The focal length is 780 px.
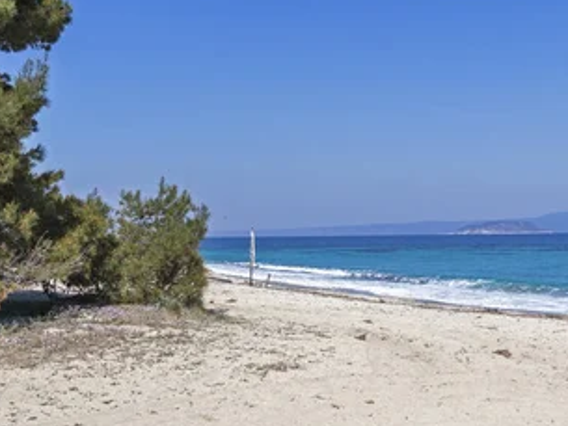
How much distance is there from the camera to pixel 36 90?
11.9 meters

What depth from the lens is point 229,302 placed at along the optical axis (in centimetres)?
2162

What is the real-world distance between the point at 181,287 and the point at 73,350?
547 cm

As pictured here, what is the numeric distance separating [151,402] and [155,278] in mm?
7697

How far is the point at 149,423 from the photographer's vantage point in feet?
22.1

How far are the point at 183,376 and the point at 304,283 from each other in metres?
29.7

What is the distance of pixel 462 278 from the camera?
4385 centimetres

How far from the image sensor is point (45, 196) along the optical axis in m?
13.1

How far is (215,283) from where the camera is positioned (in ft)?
109

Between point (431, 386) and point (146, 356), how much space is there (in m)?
3.49

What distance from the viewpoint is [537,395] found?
8.80 m

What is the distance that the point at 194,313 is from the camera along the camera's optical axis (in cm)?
1499

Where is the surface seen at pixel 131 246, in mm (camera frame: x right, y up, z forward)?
(-2923, -641, 14689)

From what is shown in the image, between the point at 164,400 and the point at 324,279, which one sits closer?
the point at 164,400

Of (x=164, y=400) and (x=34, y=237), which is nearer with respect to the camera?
(x=164, y=400)

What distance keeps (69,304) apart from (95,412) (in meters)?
8.26

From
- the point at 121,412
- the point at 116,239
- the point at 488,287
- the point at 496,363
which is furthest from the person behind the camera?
the point at 488,287

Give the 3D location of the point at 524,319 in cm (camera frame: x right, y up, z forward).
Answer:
(634, -280, 2134)

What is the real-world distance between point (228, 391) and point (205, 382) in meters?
0.48

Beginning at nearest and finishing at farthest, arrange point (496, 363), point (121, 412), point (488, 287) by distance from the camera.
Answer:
1. point (121, 412)
2. point (496, 363)
3. point (488, 287)

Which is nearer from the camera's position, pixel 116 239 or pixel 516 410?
pixel 516 410

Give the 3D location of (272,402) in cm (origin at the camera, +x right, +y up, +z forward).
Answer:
(-12, -184, 763)

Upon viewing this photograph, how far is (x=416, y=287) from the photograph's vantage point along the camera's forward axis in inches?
1440
